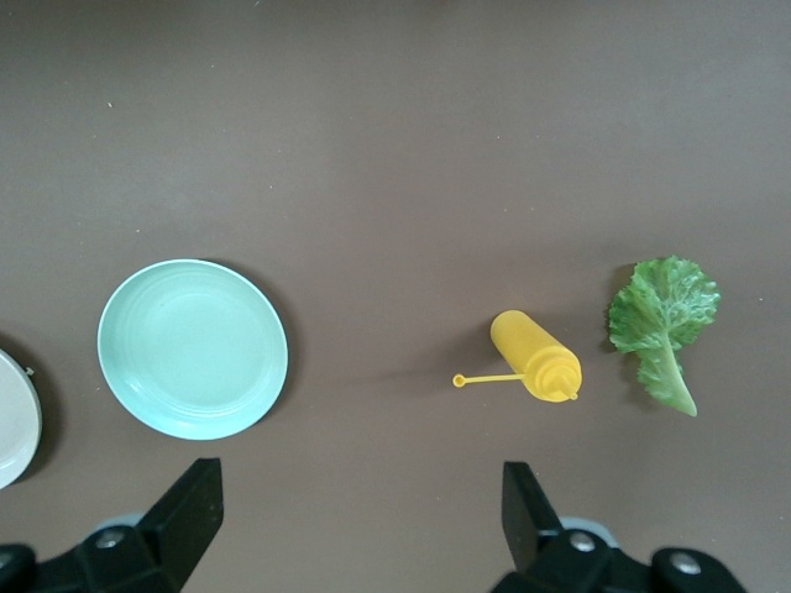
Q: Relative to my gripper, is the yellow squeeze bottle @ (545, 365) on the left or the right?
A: right
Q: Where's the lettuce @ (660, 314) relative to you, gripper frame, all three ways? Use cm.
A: 29.2 centimetres to the right, 0.3 centimetres up and 34.0 centimetres forward from the fingertips.
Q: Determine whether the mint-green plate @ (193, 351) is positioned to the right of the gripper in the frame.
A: No
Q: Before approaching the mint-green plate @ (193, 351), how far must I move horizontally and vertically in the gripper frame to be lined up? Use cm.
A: To center the mint-green plate @ (193, 351) on the tool axis, the gripper moves 21.0 centimetres to the left and 4.0 centimetres down.
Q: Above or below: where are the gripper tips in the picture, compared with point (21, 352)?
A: In the picture, the gripper tips are below point (21, 352).
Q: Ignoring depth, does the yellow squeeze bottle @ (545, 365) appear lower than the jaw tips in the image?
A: No.
